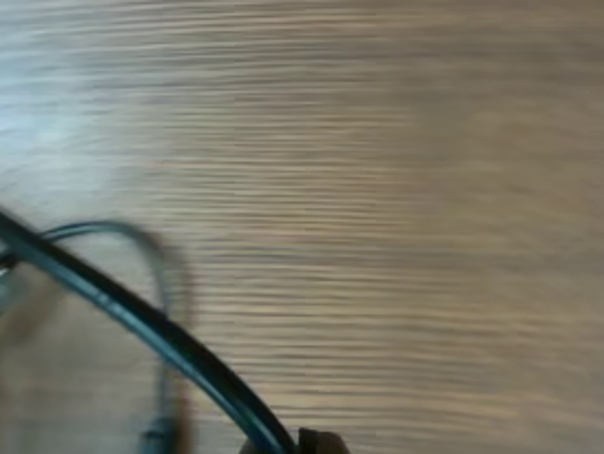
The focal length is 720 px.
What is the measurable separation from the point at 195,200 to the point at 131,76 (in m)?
0.04

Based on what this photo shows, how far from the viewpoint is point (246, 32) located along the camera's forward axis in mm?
217

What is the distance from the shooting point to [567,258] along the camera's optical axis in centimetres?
20.7

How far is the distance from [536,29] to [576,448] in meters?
0.12

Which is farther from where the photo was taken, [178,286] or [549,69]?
[178,286]

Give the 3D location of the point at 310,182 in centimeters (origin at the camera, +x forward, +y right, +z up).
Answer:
(21.8, 0.3, 1.4)

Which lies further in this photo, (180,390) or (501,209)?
(180,390)

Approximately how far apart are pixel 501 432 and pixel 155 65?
0.15 m

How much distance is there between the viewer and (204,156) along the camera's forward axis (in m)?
0.22

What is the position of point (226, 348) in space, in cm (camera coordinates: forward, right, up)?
(22.9, -2.4, -3.8)

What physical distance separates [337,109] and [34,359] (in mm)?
131

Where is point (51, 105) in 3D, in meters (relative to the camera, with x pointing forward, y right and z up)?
(0.231, -0.081, 0.040)

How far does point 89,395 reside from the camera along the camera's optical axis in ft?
0.79

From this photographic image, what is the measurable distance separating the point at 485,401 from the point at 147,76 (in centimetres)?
14.4

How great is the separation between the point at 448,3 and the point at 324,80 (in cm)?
4.2

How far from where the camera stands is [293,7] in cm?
21.3

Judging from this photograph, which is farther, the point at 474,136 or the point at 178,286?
the point at 178,286

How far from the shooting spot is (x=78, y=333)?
23.8 cm

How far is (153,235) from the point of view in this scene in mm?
229

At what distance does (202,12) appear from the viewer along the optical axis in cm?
21.9

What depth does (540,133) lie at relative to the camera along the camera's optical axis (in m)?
0.20
